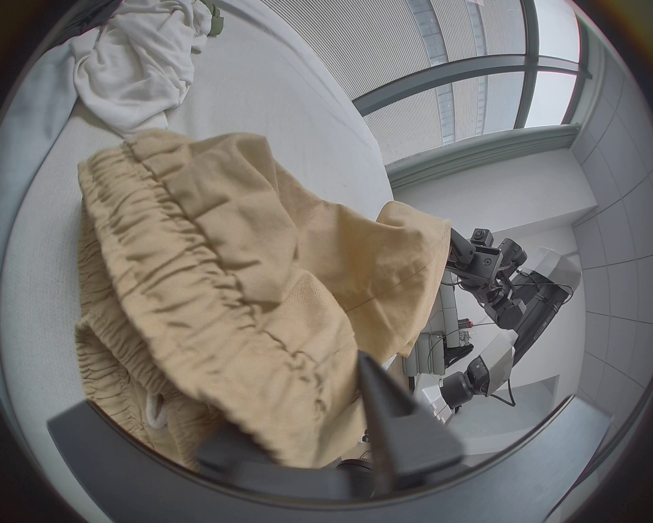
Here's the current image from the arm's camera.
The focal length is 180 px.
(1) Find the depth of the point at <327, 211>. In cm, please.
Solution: Approximately 22.4cm
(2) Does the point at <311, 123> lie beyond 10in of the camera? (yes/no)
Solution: Yes
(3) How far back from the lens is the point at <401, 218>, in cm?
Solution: Approximately 18.2cm
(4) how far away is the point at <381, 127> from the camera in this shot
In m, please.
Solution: Approximately 1.212m
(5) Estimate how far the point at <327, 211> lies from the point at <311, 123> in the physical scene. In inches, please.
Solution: Approximately 9.4in
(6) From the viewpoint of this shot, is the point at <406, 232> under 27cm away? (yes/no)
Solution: Yes
